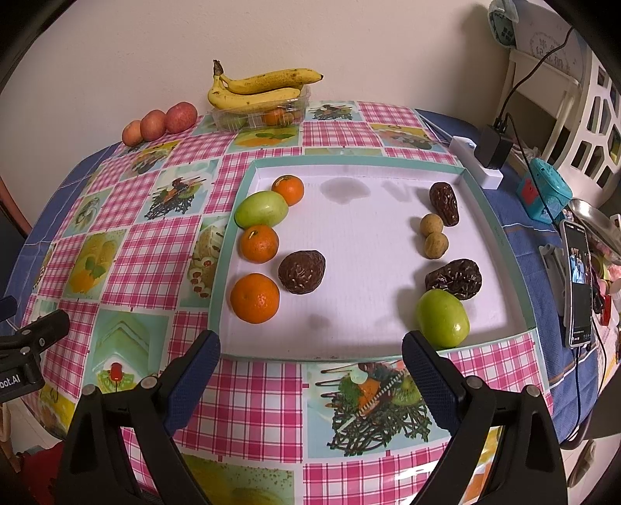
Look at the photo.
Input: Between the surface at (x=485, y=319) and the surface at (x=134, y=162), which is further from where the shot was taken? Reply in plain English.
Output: Between the surface at (x=134, y=162) and the surface at (x=485, y=319), the more distant from the lens is the surface at (x=134, y=162).
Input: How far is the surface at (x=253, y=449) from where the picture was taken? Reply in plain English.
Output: The depth at the surface at (x=253, y=449) is 13.6 cm.
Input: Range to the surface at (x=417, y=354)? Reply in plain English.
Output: Looking through the camera, the surface at (x=417, y=354) is about 8.8 cm away.
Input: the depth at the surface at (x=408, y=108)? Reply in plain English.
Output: The range from the camera to the surface at (x=408, y=108) is 43.8 cm.
